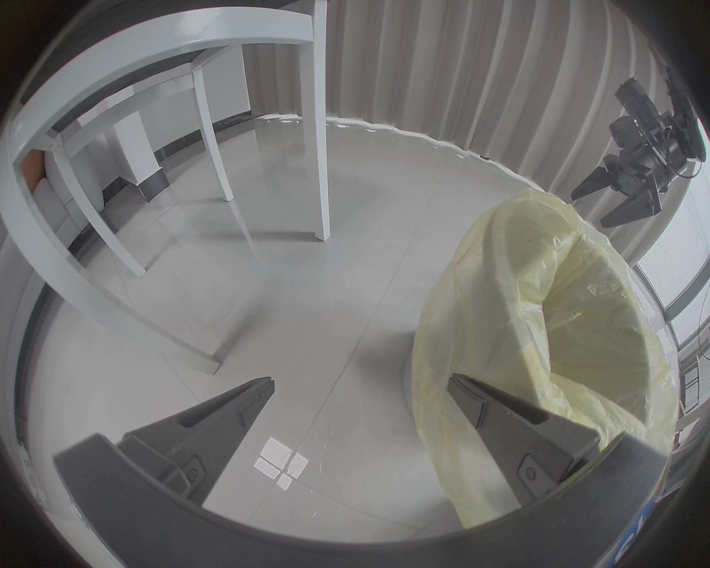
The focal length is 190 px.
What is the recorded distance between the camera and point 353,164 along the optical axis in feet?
2.197

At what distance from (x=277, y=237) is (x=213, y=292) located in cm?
18.4

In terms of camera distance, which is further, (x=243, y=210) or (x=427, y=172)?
(x=427, y=172)

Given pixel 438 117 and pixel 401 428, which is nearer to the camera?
pixel 401 428

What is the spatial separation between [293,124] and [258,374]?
5.106 ft

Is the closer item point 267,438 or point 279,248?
point 267,438

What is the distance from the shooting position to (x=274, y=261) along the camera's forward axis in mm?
377

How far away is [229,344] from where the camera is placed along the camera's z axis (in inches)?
10.84

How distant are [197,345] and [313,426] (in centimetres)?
23.9

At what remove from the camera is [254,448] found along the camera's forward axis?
0.197m

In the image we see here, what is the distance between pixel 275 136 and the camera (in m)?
0.897

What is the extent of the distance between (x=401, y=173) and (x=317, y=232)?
1.559ft

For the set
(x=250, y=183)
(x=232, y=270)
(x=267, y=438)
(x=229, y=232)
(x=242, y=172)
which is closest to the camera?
(x=267, y=438)

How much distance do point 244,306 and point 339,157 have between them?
704mm

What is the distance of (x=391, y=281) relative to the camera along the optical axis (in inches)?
14.49

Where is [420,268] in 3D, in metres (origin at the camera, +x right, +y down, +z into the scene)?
(0.136, -0.035, 0.393)

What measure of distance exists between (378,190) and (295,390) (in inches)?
22.40

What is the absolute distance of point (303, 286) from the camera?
34.8 cm

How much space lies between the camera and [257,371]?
25.9cm

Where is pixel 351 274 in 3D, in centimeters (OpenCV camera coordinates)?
(-0.9, -2.2, 37.1)

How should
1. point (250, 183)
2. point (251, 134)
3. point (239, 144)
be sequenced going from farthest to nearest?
point (251, 134)
point (239, 144)
point (250, 183)

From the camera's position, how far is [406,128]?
992 mm

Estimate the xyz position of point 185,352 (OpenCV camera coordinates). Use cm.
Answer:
(-21.8, 8.6, 18.6)
